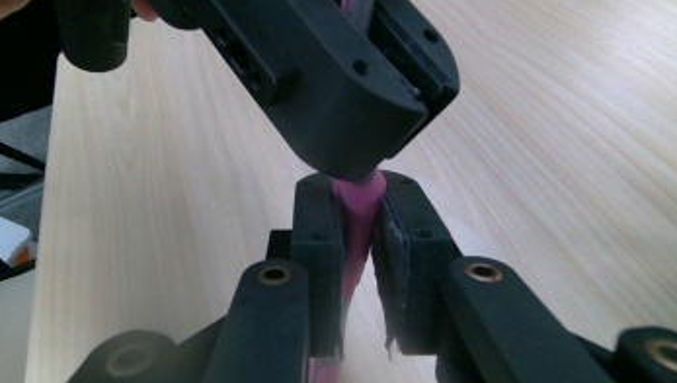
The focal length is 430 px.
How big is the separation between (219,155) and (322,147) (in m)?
0.247

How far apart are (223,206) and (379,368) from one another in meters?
0.141

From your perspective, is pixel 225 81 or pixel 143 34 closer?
pixel 225 81

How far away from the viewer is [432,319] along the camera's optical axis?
80 millimetres

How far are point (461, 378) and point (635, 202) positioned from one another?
21.2cm

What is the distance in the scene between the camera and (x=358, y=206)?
92mm

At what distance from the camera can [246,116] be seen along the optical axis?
32.7 centimetres

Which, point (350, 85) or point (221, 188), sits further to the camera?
point (221, 188)

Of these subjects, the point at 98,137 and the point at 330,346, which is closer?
the point at 330,346

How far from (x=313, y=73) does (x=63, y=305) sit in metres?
0.258

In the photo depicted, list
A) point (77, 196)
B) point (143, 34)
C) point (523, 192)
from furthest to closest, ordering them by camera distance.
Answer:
point (143, 34) → point (77, 196) → point (523, 192)

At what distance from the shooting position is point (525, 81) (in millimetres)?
298

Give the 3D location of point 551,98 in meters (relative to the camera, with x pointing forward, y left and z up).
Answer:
(0.284, -0.139, 0.061)

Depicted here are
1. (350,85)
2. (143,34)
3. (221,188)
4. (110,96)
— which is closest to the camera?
(350,85)

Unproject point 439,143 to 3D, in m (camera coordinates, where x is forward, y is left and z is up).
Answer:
(0.278, -0.065, 0.031)

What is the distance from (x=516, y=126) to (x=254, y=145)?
0.177 m

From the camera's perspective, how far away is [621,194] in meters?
0.235

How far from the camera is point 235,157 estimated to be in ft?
0.991

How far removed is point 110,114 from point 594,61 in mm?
387

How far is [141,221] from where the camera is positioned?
0.918 feet

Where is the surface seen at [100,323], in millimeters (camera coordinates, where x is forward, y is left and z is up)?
(237, 137, -76)

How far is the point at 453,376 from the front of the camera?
7.2 centimetres

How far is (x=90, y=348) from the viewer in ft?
0.750
